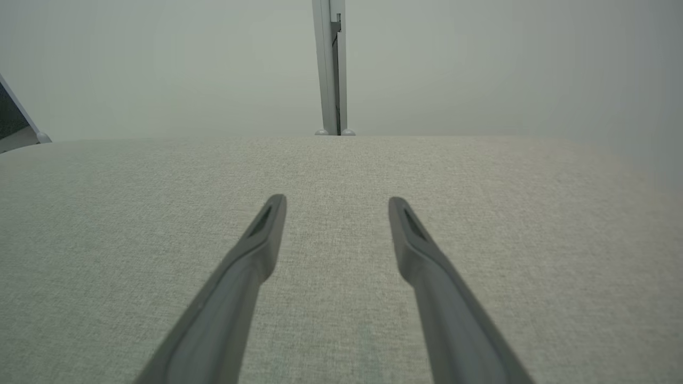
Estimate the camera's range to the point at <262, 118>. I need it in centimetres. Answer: 69.3 centimetres or so.
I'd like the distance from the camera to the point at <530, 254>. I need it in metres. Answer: I'd say 0.194 metres.
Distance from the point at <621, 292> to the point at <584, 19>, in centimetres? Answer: I'd say 58.3 centimetres.
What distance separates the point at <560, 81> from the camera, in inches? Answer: The point at <560, 81> sits about 21.6 inches away.
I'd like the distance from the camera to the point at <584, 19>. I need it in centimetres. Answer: 48.1 centimetres, roughly.
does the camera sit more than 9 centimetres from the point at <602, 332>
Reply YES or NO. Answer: YES
